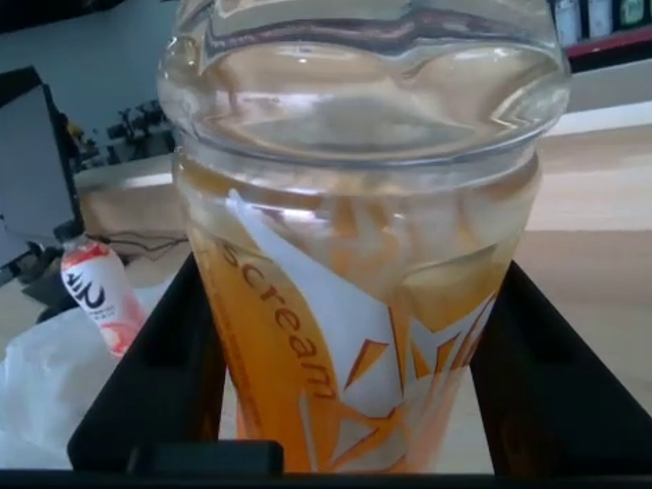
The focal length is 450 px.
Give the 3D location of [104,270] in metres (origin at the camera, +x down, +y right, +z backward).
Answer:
(0.030, -0.252, -0.501)

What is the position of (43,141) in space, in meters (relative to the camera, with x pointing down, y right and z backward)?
(-0.181, -0.496, -0.769)

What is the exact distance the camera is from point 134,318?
531 millimetres

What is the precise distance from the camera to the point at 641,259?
41.8cm

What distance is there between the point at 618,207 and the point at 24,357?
67.8cm

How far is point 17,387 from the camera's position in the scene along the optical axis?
1.626 feet

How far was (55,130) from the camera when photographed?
2.382ft

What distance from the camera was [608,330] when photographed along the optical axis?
1.182 feet

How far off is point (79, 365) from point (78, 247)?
0.171 meters

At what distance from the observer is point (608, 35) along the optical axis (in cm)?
149.6

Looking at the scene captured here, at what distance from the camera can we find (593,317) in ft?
1.241

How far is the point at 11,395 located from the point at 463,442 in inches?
18.72

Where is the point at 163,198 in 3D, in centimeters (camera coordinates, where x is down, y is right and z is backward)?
(-10.4, -36.8, -100.8)

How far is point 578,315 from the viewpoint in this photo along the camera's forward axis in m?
0.386

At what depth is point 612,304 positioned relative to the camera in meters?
0.382

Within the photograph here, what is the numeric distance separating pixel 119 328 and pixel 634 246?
21.65 inches
